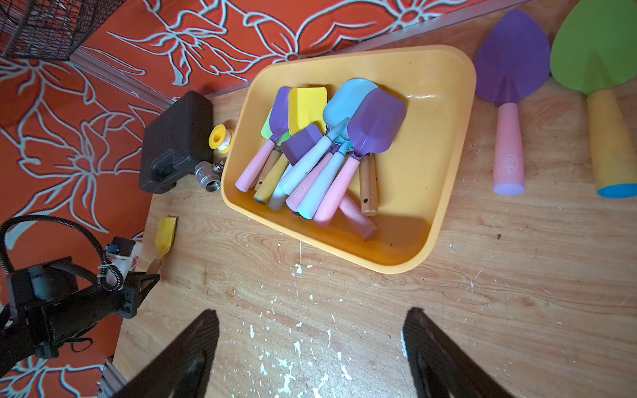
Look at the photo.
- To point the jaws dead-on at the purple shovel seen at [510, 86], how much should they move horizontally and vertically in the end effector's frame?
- right 9.2 inches, then up 3.0 inches
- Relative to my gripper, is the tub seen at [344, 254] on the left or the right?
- right
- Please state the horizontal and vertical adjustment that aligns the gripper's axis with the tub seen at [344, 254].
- right 1.5 inches, then down 3.4 inches
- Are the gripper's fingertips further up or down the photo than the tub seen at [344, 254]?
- down
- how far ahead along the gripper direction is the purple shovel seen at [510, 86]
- 9.0 inches
